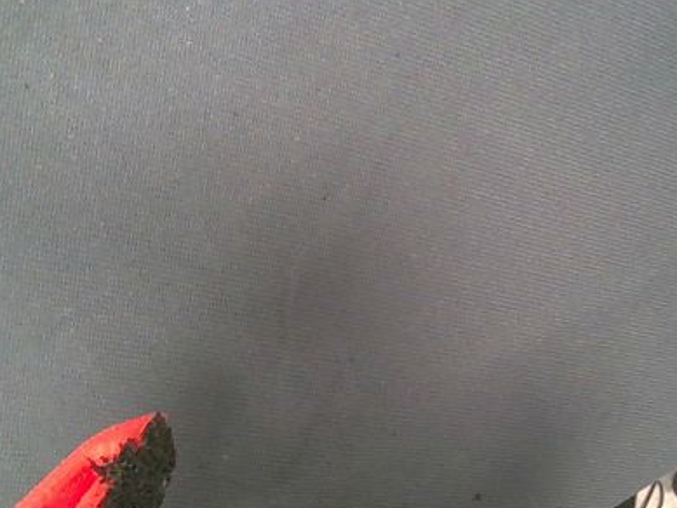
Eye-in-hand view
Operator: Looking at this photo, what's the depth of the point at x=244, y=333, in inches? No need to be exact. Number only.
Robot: 6
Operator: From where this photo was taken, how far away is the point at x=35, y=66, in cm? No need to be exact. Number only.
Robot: 14
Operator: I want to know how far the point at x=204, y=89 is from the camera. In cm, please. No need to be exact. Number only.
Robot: 15
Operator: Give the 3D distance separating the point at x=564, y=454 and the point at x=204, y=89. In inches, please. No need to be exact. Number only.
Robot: 5
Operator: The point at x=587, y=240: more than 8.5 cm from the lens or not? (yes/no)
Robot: Yes.
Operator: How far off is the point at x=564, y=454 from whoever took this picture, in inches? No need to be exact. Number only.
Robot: 7
